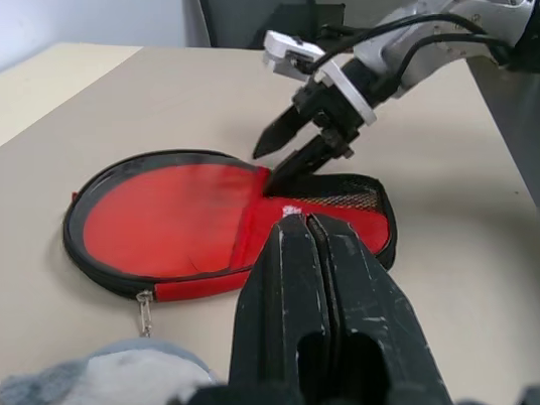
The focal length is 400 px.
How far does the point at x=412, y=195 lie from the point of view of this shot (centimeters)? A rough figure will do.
37 centimeters
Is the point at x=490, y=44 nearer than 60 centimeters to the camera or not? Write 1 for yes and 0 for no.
1
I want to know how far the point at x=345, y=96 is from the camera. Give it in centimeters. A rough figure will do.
33 centimeters
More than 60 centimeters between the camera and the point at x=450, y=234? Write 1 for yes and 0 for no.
0
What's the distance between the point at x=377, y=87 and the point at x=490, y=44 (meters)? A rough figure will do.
0.09 meters
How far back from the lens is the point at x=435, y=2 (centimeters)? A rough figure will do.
30 centimeters
